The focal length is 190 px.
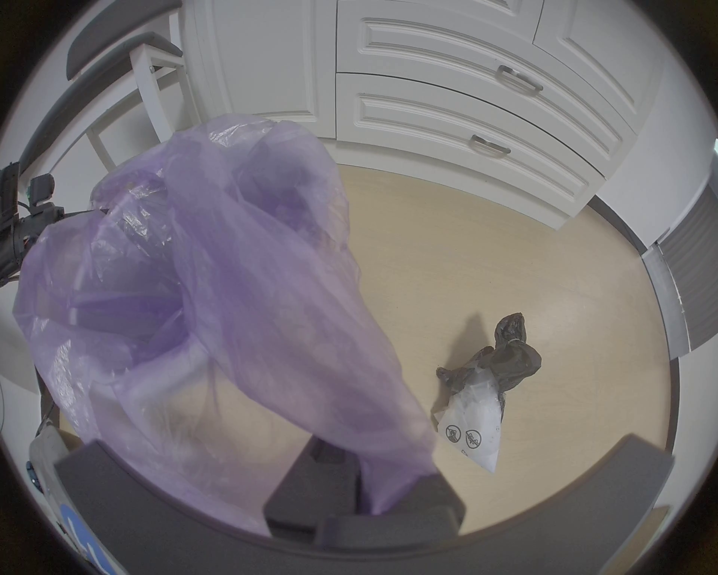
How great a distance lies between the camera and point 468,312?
331 millimetres

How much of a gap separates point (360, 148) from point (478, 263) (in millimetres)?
432

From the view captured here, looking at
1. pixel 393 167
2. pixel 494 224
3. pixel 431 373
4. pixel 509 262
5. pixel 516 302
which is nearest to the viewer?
pixel 431 373

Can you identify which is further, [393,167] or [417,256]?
[393,167]

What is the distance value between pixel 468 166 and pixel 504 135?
128mm

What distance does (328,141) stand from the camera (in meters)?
0.468

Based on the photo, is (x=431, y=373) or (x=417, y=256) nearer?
(x=431, y=373)

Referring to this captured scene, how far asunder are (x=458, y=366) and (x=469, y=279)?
0.179m

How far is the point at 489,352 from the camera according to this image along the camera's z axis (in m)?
0.233

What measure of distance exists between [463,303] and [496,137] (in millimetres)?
419

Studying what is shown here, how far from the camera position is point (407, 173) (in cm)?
51.2

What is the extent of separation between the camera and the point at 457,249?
400 mm

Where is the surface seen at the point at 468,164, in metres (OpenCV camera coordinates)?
(0.293, -0.330, 0.424)

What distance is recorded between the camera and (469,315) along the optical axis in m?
0.328

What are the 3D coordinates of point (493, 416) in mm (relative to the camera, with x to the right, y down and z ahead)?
(169, 160, 186)

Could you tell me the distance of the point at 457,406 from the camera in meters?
0.218

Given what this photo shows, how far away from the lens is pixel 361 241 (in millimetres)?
393

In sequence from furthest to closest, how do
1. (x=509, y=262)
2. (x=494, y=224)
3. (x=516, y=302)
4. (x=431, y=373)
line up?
(x=494, y=224) → (x=509, y=262) → (x=516, y=302) → (x=431, y=373)

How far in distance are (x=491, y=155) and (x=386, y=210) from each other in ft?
1.064

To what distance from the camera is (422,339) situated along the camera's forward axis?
0.304 metres

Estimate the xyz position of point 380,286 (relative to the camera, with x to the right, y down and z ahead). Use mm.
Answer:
(39, -2, 346)

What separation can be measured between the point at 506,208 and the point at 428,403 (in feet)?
1.998

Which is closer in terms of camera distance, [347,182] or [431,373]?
[431,373]
